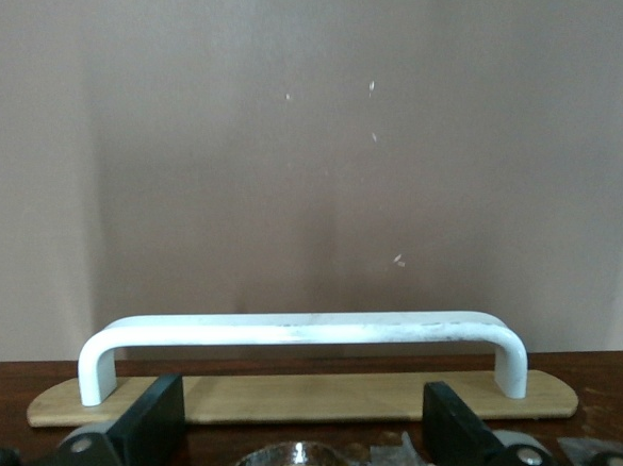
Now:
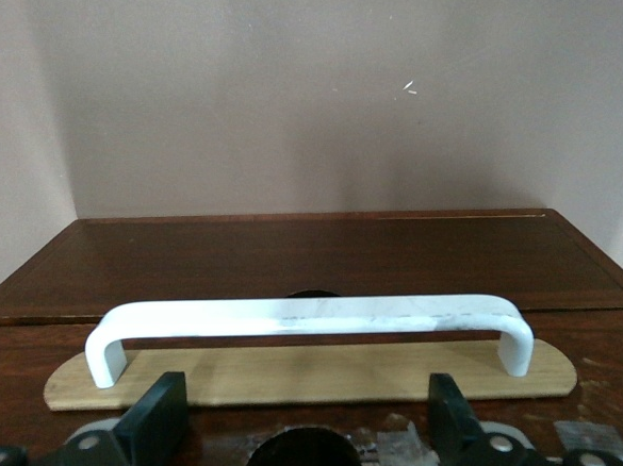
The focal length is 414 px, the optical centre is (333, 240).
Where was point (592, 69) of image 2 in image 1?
[554, 245]
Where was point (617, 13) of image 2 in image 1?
[567, 204]
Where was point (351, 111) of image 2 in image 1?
[348, 278]
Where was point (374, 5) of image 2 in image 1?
[366, 198]
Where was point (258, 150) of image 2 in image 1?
[265, 310]
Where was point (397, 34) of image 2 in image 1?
[386, 219]
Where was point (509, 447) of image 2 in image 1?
on the gripper
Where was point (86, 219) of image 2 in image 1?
hidden
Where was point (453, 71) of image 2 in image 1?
[435, 247]
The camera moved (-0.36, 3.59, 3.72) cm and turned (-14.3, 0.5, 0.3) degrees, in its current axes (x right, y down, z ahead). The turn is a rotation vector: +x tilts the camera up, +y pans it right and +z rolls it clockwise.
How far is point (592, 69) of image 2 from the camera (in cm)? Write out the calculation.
In image 1: (554, 245)
Lens distortion: small
Without the rotation = (554, 245) rotated by (14.3, -0.5, -0.3) degrees = (555, 139)
Disparity in y = 139 - 69 = 70 px
Pixels from centre = 139 - 240 = -101 px
Depth = (focal length * move down - pixels from centre * move ahead) / disparity = (414 * 3.59 - (-101) * 3.72) / 70 = (1486.26 - (-375.72)) / 70 = 1861.98 / 70 = 26.6 cm
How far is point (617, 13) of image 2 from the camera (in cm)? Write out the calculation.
In image 1: (567, 204)
Lens distortion: small
Without the rotation = (567, 204) rotated by (14.3, -0.5, -0.3) degrees = (575, 94)
Disparity in y = 94 - 13 = 81 px
Pixels from centre = 94 - 240 = -146 px
Depth = (focal length * move down - pixels from centre * move ahead) / disparity = (414 * 3.59 - (-146) * 3.72) / 81 = (1486.26 - (-543.12)) / 81 = 2029.38 / 81 = 25.1 cm
